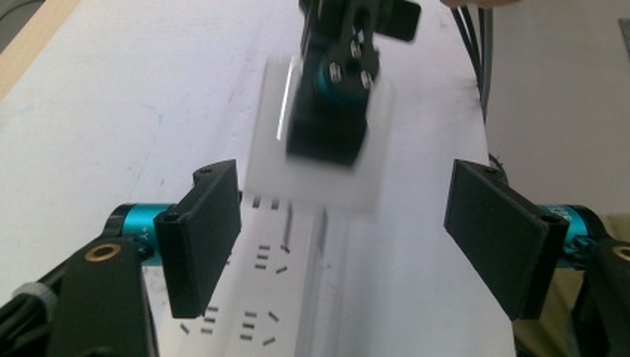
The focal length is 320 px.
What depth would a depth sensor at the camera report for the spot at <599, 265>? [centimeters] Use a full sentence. From the lens, the spot at <599, 265> is about 6.7cm away.
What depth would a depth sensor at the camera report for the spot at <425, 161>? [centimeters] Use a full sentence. From the lens, the spot at <425, 161> is about 26.6cm away.
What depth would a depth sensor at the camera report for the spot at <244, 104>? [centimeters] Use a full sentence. From the lens, the spot at <244, 104> is about 31.5cm away.
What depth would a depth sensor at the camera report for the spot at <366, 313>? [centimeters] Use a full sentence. From the lens, the spot at <366, 313> is about 21.5cm away.
